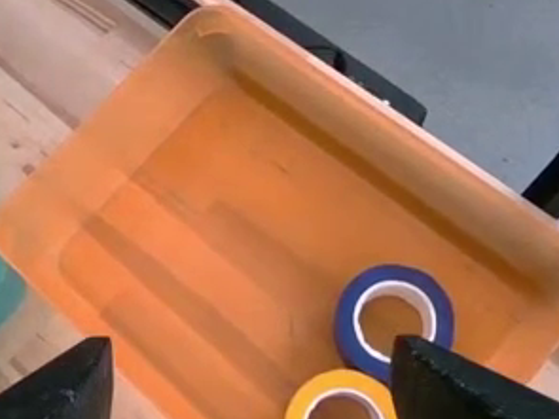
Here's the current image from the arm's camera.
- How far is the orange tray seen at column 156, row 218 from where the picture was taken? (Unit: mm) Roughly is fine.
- approximately 380 mm
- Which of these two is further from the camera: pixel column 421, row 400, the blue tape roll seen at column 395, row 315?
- the blue tape roll seen at column 395, row 315
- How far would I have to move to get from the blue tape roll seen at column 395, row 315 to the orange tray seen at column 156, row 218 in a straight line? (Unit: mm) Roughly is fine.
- approximately 154 mm
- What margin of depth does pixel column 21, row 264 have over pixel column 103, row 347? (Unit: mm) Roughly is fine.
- approximately 243 mm
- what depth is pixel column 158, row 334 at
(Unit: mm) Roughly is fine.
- approximately 355 mm
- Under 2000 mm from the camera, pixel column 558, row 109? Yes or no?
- yes
